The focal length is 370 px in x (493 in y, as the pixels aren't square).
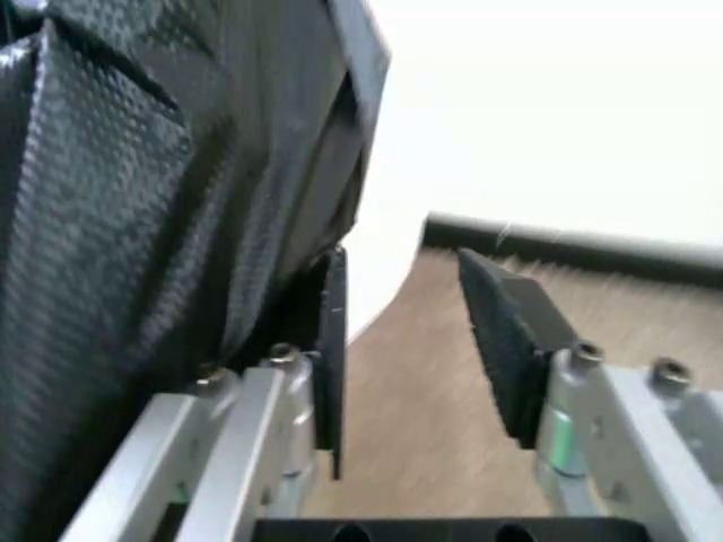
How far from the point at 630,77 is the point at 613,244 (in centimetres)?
17.6

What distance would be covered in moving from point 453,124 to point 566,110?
0.13m

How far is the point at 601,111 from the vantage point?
40.9 centimetres

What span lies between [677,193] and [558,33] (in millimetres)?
211

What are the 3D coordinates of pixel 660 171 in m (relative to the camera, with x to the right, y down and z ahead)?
(0.354, -0.090, 0.422)

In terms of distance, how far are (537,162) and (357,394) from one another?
325 millimetres

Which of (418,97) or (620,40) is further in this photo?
(418,97)

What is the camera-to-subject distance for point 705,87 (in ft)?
1.20

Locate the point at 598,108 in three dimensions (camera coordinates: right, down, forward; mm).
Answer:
(271, -139, 408)

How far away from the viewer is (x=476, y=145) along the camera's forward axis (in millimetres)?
481

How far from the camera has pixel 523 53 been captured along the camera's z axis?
40.4 centimetres

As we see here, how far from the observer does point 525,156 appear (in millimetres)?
467

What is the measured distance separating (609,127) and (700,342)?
0.799 feet

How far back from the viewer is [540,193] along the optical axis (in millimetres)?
487

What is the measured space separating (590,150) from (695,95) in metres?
0.10

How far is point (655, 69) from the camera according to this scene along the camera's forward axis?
14.63 inches

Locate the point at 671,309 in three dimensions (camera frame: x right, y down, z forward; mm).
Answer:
(422, 36, 486)

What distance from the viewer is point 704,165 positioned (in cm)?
40.5

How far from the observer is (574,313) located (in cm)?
50.1
